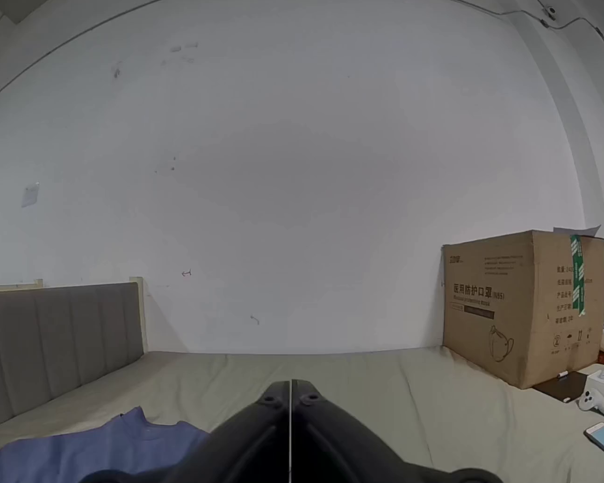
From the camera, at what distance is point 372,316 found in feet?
3.895

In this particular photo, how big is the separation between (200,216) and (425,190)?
1.125 m

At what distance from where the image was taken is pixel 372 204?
4.088 feet

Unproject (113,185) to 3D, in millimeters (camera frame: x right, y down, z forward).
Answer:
(-1054, -348, 1243)

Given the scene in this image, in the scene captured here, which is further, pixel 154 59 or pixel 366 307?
pixel 154 59

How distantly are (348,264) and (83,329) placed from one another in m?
1.147

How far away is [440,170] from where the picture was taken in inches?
49.93

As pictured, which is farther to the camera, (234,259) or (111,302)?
(234,259)

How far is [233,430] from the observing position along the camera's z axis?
2.56 inches

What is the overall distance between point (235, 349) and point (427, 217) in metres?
1.141

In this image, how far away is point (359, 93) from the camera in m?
1.313

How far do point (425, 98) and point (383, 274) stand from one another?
104.8 cm

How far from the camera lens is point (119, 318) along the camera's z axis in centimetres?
94.0

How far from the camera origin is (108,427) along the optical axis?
1.381ft

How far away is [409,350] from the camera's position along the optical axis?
111.9 centimetres

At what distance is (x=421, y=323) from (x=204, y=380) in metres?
1.014

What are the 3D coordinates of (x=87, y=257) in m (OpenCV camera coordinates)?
(-1.224, 0.053, 1.198)

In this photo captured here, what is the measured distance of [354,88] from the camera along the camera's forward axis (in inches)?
51.84

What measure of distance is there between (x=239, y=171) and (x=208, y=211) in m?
0.247

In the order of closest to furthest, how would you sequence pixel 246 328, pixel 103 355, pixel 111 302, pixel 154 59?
pixel 103 355, pixel 111 302, pixel 246 328, pixel 154 59

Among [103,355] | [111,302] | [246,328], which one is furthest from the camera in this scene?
[246,328]

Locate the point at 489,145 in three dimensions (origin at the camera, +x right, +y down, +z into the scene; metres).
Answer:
(1.114, -0.604, 1.289)
